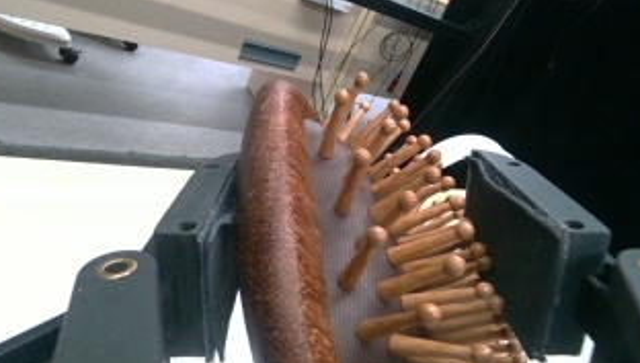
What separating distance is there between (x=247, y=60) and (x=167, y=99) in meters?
0.443

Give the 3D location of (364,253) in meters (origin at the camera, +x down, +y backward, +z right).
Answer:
(0.014, -0.086, 0.008)

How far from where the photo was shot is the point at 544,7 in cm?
125.9

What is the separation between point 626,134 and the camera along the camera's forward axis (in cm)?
115.6

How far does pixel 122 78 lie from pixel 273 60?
624 mm

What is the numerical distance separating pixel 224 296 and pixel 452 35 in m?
1.322

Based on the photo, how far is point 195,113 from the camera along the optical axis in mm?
1658

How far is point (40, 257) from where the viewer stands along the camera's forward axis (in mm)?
231

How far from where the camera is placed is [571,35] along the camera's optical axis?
1.282 metres

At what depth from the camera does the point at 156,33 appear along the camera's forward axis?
1226 mm

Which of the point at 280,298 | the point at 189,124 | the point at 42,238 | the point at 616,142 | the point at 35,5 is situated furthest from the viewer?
the point at 189,124

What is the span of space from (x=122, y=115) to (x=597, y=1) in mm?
1472

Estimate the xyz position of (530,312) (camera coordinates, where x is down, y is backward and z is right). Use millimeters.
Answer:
(23, -81, 37)

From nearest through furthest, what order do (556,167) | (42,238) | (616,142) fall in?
1. (42,238)
2. (616,142)
3. (556,167)

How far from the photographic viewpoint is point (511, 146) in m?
1.428

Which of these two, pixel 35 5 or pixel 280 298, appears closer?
pixel 280 298

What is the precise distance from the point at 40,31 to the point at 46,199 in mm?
1528

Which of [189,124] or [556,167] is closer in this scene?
[556,167]

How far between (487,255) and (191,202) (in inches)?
2.37

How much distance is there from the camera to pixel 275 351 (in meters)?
0.064

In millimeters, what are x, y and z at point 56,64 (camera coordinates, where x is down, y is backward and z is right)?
(-413, -1524, -932)

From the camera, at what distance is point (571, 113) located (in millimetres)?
1279

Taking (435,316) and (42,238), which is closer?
(435,316)
